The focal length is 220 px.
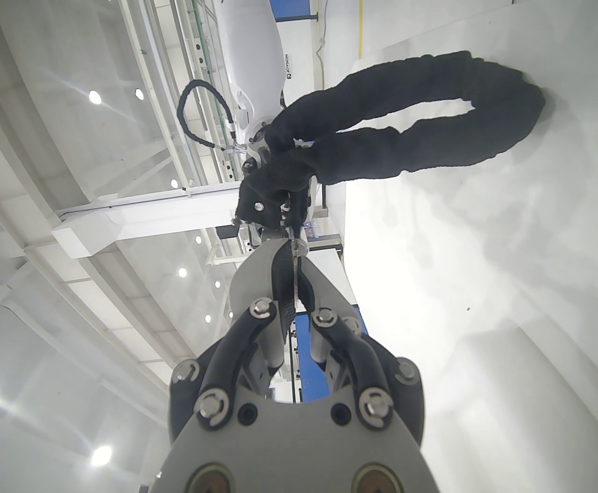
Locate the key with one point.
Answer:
(295,289)

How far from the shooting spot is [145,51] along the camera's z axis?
12.053 ft

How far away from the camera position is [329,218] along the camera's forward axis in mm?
4756

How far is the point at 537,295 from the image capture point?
14.9cm

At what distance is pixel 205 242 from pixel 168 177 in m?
1.817

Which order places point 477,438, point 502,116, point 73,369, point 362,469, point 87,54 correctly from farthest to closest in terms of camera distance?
point 73,369 > point 87,54 > point 477,438 > point 502,116 > point 362,469

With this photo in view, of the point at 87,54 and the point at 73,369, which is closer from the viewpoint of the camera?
the point at 87,54

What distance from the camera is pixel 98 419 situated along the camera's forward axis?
393.3cm

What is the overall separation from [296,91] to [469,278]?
458.9cm

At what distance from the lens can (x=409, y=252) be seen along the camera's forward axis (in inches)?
13.23

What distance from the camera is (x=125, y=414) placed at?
450.4 centimetres

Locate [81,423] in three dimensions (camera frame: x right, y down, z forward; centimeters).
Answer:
(-387.0, 298.9, 360.0)

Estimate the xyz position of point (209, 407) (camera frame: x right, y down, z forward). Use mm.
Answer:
(-23, 40, 58)

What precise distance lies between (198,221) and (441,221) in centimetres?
502.6

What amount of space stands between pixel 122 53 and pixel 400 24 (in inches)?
189.51

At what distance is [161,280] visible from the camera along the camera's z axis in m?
5.255

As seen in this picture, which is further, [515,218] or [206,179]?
[206,179]

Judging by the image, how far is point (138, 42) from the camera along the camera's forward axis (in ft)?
11.620
